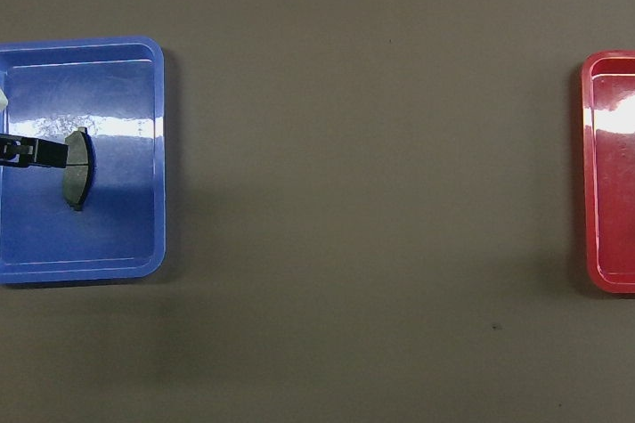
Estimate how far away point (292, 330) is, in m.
0.836
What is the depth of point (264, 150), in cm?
86.3
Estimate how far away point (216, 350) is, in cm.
83.4
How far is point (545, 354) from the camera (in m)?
0.835
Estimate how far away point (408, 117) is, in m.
0.873
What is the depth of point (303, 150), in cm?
86.6
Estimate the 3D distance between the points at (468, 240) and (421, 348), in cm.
16.1
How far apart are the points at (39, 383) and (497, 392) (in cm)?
61.4
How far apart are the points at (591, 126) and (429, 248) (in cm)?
27.9
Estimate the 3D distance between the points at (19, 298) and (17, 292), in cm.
0.9
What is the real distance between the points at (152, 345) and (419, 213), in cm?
40.8
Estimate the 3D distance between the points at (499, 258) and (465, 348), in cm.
13.1
